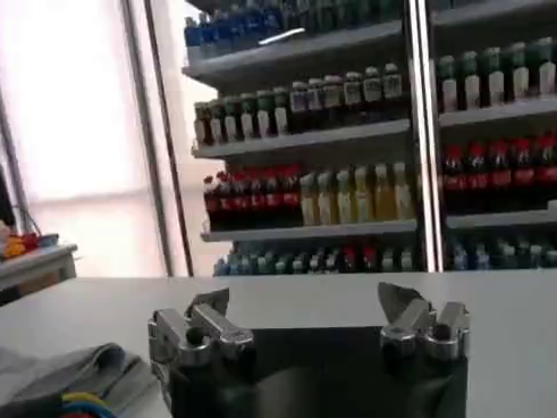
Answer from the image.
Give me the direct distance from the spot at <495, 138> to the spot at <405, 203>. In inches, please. Around 19.3 in, point to point.
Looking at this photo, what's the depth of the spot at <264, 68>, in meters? Somewhere near 1.600 m.
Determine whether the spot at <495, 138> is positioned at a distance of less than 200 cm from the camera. yes
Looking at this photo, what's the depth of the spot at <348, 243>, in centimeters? I'd say 157.5 cm.
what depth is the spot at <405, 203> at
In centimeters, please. 134.2 cm or so.
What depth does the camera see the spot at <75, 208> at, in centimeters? 269.6 cm or so.
